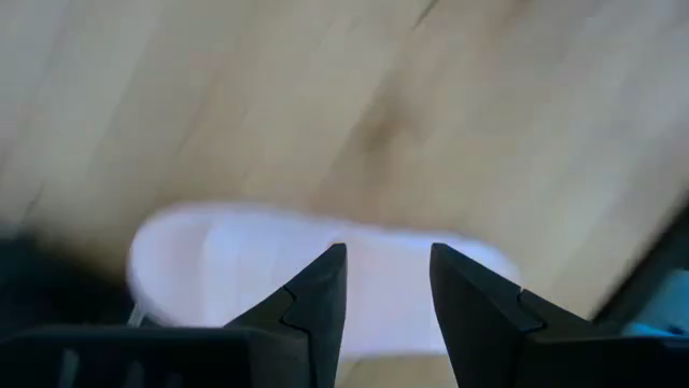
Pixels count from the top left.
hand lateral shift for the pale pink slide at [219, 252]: 0.099 meters left.
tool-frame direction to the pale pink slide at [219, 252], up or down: Down.
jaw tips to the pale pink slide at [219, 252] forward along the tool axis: 0.115 meters.
